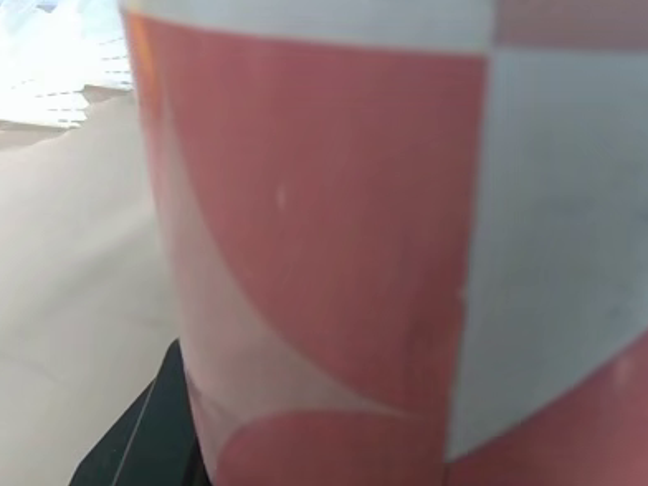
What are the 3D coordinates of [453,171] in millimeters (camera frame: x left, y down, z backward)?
(-8, -5, -42)

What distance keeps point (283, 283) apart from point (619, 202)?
0.99 inches

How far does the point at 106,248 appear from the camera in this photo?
0.198m

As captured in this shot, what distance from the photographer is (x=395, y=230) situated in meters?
0.045

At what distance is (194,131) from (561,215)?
2.8 centimetres

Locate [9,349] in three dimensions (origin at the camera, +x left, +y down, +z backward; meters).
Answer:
(0.073, 0.025, -0.153)

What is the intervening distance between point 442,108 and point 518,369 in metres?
0.020

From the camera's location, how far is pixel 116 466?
0.063 meters

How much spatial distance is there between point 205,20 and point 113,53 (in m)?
0.335

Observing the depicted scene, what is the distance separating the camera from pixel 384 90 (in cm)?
4.2

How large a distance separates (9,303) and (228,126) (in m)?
0.146

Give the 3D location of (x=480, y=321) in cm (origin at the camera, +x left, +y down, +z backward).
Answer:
(-1.1, 0.6, -4.6)

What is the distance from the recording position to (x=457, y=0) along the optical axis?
0.039 m

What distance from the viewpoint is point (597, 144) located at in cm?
4.0

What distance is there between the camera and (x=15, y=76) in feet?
0.996

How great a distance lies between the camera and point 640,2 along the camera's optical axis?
0.038m

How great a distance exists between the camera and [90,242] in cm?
20.2
